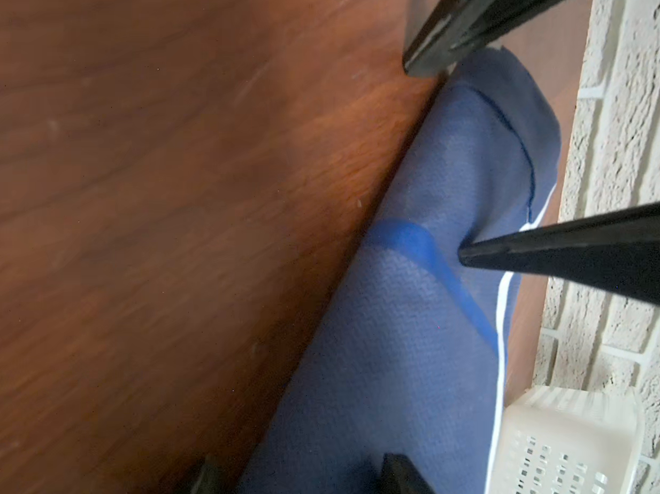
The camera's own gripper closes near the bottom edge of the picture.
Input: How far must I push the gripper forward so the fingertips line up with the white basket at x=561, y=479?
Output: About 0.158 m
Input: how much to nudge the hand left or right for the white basket
Output: 0.231 m right
